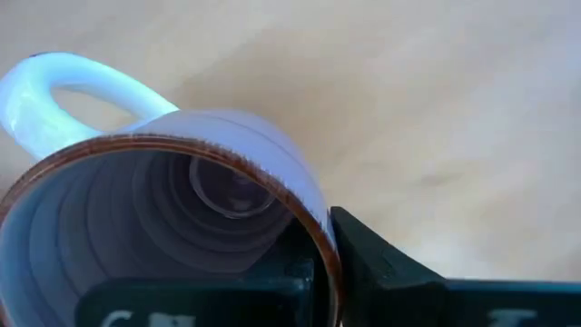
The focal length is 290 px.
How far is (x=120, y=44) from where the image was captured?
0.164 meters

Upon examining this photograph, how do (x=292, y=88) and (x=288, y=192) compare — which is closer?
(x=288, y=192)

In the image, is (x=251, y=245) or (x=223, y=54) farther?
(x=223, y=54)

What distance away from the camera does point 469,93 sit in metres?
0.196

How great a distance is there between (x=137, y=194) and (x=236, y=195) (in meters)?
0.049

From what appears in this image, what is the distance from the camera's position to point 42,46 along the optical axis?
0.524ft

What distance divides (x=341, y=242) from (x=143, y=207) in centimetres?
8.9

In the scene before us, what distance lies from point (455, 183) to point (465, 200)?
18mm

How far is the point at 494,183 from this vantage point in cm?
21.9

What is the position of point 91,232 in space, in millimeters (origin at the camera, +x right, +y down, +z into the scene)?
(-74, 24, 107)

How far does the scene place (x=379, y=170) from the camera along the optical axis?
0.672 feet

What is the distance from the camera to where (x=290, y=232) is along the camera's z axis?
3.20 inches

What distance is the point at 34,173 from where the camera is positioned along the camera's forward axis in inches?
2.81

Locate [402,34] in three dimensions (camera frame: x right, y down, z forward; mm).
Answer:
(68, -81, 180)

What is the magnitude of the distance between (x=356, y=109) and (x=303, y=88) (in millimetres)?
37

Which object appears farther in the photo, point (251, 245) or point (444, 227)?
point (444, 227)

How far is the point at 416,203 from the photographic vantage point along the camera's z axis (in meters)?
0.216

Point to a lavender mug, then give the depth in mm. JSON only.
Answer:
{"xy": [182, 218], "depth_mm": 139}
